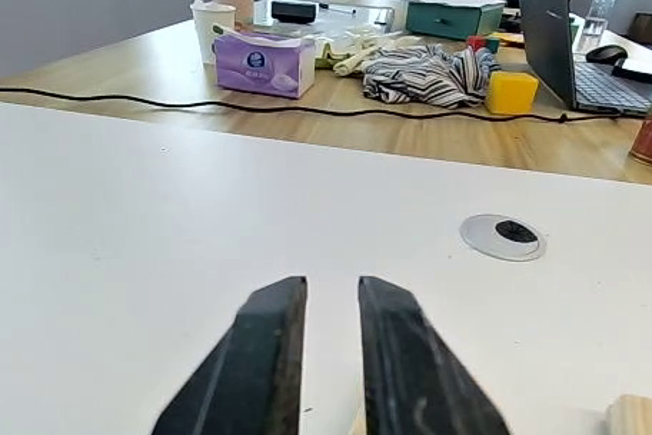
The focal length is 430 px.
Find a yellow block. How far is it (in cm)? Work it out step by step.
Pixel: (511, 92)
Endpoints: (488, 89), (534, 97)
Apparent size = √((534 - 488)² + (97 - 89)²) = 47 px
Actual size ≈ 6.3 cm
Distance from the camera = focal length · actual size / apparent size = 430 · 6.3 / 47 = 57.6 cm
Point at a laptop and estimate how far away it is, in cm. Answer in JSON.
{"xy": [586, 88], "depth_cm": 70.4}
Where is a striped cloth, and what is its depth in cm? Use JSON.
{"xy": [418, 73], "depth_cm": 62.4}
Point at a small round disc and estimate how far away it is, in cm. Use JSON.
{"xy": [504, 238], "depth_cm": 31.7}
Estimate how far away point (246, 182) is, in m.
0.364
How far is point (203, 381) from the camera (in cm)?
6.5
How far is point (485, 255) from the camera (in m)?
0.300
